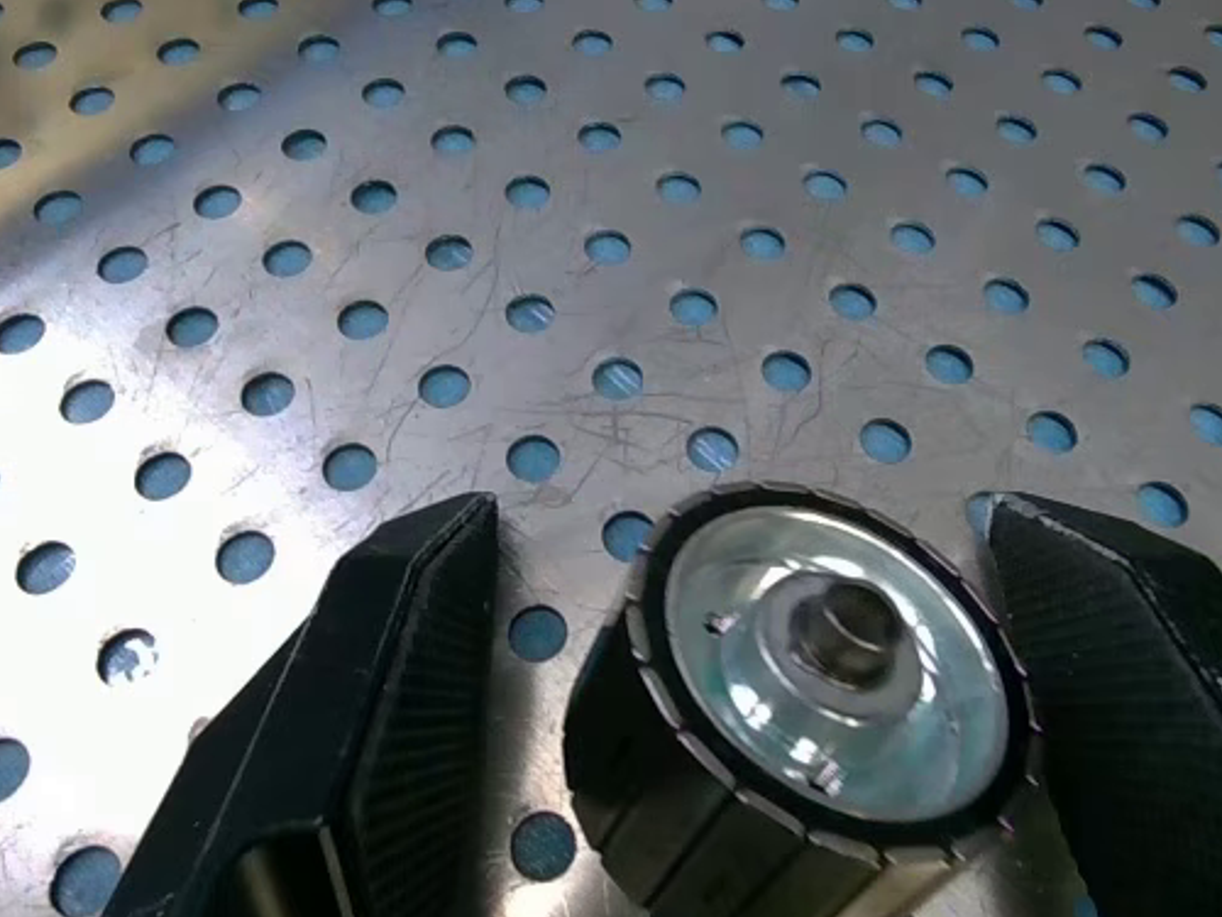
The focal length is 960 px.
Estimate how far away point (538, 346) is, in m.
0.12
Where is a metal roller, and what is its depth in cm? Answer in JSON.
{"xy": [802, 729], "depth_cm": 7.5}
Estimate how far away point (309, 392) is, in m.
0.12
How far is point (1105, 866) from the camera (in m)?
0.08
